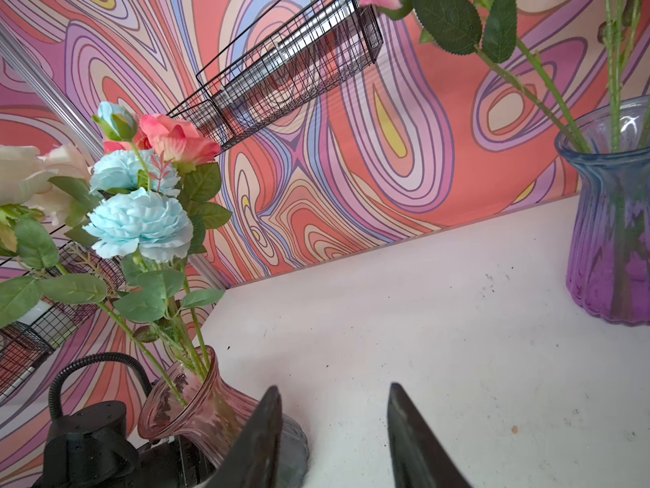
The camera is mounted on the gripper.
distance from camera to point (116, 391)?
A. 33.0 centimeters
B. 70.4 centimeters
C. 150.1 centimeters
B.

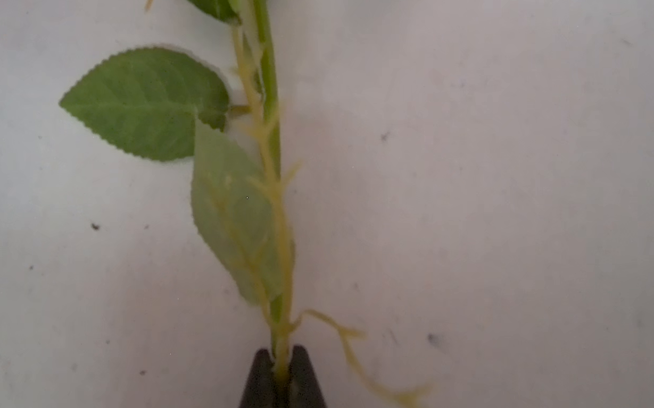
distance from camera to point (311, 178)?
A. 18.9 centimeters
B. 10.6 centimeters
B.

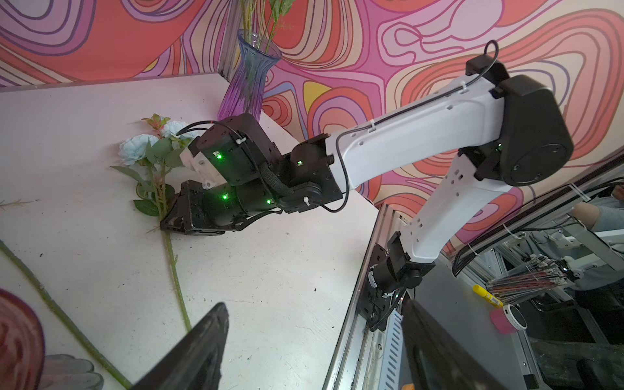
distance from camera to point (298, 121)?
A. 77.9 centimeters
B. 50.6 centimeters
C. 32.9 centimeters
A.

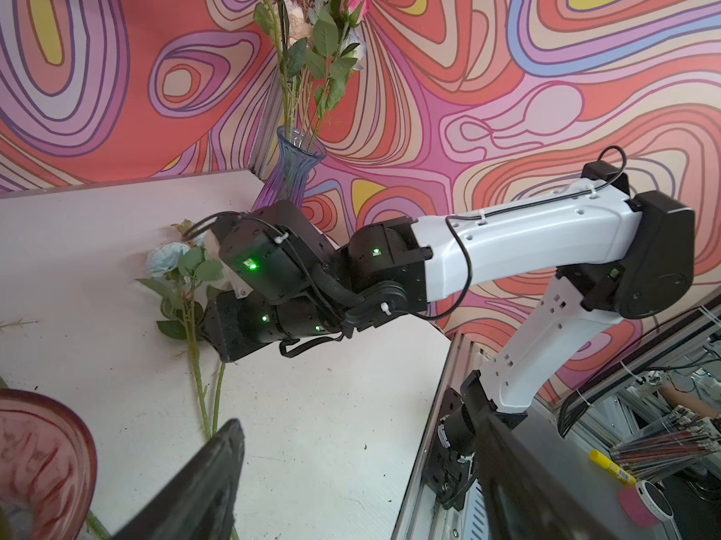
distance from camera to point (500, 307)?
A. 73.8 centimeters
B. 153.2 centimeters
A.

